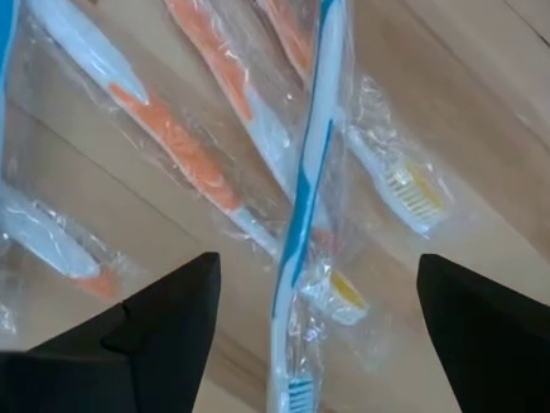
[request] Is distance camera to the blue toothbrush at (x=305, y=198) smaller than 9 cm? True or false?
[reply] False
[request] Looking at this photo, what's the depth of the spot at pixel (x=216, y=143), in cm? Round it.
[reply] Approximately 15 cm
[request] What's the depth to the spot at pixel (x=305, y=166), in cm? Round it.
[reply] Approximately 14 cm
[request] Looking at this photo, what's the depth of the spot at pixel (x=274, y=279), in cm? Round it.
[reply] Approximately 16 cm
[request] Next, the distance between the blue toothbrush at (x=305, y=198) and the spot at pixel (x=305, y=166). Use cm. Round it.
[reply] Approximately 1 cm
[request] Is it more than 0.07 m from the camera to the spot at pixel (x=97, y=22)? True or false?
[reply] True
